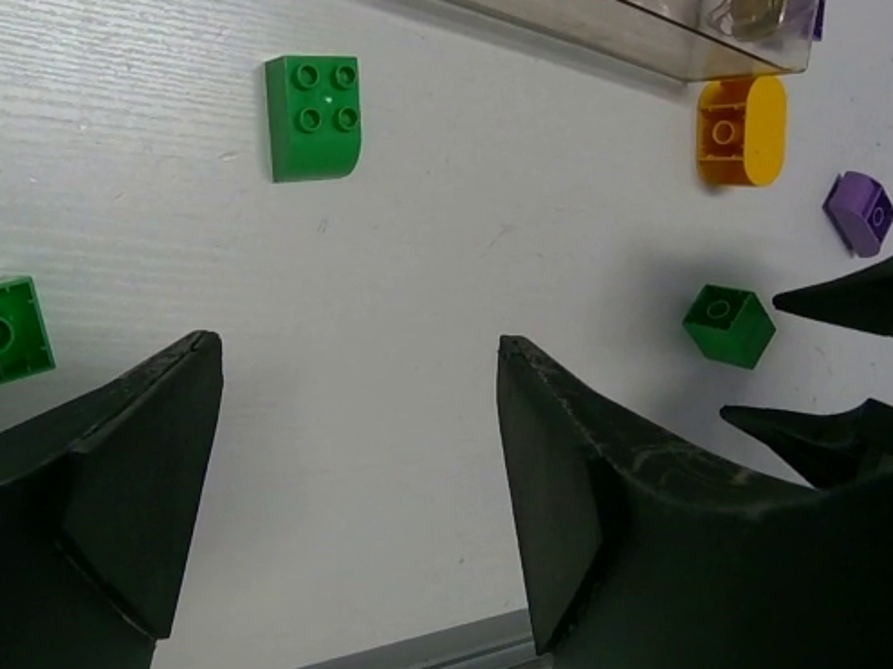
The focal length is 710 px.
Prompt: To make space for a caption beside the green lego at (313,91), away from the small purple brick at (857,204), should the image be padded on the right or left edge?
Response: left

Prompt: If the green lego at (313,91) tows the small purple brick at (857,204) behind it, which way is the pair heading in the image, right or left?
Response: left

